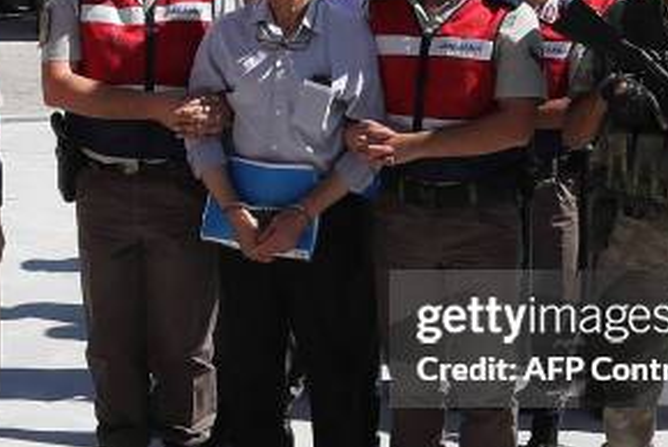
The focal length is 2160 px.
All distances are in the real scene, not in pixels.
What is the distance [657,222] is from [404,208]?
69cm

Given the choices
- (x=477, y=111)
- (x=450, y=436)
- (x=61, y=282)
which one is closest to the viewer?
(x=477, y=111)

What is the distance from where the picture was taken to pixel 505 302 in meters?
5.90

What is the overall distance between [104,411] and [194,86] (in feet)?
3.35

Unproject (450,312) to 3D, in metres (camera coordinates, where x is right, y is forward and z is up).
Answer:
(0.31, 5.85, -0.24)

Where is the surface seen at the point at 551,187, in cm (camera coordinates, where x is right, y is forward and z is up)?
(70, 703, 12)

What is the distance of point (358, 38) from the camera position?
229 inches

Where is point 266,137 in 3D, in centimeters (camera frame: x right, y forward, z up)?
(-18, 583, 23)

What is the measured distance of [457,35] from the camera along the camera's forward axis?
5.80 metres

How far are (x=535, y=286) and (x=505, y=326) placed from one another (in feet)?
4.13

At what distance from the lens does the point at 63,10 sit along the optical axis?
6.10m

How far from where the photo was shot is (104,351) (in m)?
6.23

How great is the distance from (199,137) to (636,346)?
1.29 metres

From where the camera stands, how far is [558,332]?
6.87 m

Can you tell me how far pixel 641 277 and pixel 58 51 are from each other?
1741mm

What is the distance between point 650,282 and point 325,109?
970 mm

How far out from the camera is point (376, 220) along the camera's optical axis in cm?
594

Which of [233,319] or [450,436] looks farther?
[450,436]

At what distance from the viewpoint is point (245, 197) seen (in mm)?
5866

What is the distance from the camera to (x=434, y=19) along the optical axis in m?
5.81

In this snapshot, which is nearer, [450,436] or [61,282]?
[450,436]

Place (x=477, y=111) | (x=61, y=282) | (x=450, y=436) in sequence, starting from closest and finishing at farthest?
(x=477, y=111)
(x=450, y=436)
(x=61, y=282)

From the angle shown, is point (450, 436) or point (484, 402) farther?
point (450, 436)
